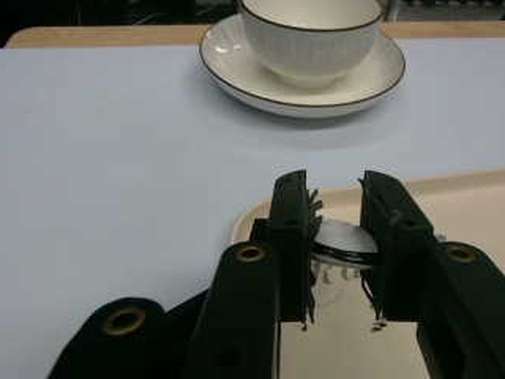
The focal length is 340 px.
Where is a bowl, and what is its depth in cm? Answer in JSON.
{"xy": [311, 37], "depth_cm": 24.1}
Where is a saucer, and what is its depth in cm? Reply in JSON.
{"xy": [240, 75], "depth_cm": 30.8}
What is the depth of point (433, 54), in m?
0.39
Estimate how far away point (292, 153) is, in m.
0.26
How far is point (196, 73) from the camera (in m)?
0.32
